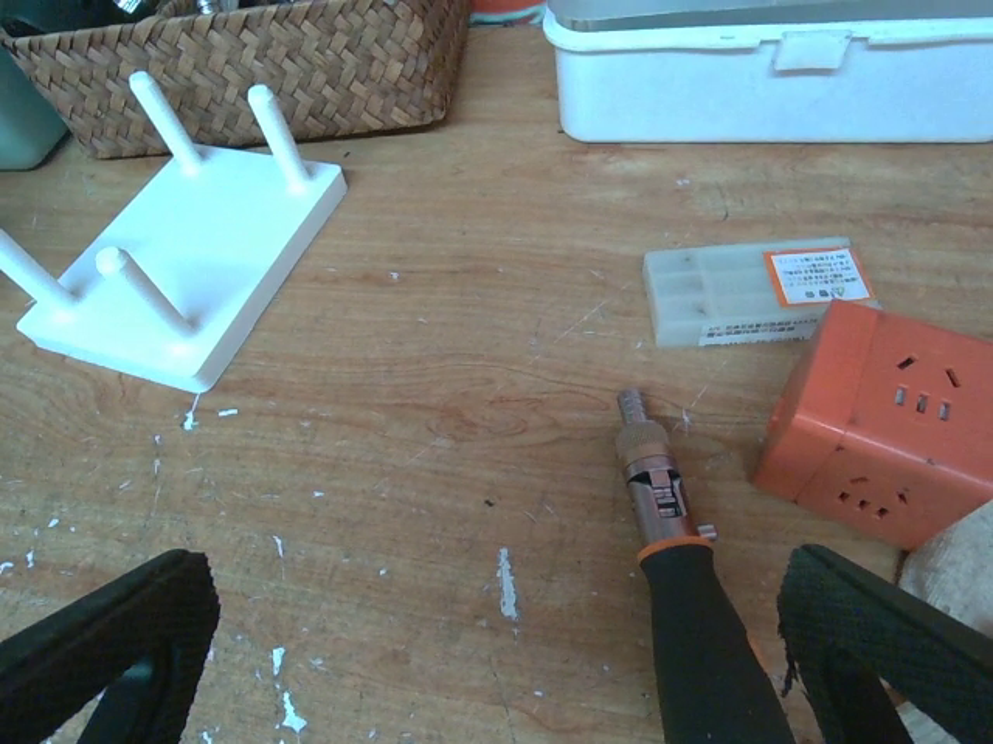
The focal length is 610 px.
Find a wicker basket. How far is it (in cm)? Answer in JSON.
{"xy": [311, 70], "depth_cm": 35.1}
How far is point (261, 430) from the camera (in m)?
0.28
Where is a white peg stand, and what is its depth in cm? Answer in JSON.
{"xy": [217, 248], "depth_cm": 33.5}
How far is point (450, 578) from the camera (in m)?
0.24
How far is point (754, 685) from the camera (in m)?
0.18
